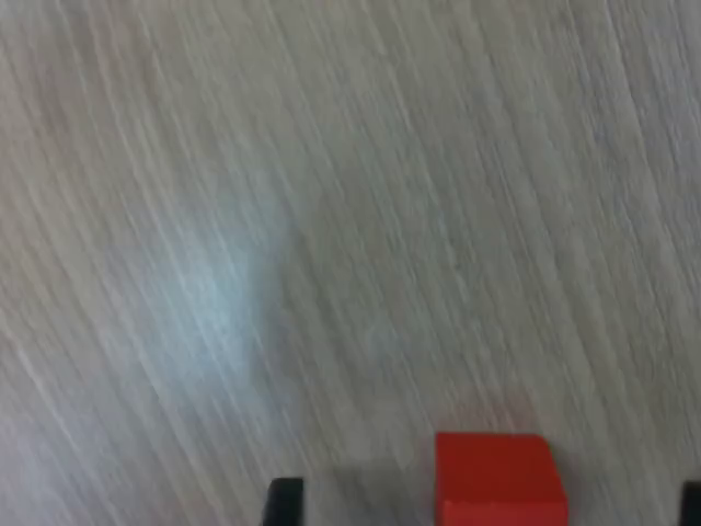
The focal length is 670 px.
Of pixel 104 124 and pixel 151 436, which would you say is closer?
pixel 104 124

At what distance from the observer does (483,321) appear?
15.2cm

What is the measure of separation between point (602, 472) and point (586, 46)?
9.8cm

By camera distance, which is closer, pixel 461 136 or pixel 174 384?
pixel 461 136

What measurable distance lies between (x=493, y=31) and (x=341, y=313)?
0.068 m

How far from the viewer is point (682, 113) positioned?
0.135 metres

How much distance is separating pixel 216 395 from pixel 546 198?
8.9 centimetres

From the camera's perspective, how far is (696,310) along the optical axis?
0.148 metres

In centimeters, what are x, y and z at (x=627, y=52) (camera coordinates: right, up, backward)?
(5.4, 4.2, -13.2)

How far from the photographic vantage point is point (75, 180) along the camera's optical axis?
0.147 metres

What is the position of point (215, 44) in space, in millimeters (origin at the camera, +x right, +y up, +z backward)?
(-27, 45, -136)

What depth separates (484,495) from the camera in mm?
139

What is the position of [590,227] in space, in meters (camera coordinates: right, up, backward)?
(0.051, 0.008, -0.143)

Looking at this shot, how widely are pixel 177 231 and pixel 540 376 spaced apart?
0.291ft

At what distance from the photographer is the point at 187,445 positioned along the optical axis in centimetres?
16.6

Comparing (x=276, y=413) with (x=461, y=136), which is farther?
(x=276, y=413)

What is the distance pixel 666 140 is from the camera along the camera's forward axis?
5.40 inches

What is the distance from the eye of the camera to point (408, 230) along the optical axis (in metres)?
0.146

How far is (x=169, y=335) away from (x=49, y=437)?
43mm

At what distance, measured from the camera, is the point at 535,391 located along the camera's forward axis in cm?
15.6

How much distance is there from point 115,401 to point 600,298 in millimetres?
116
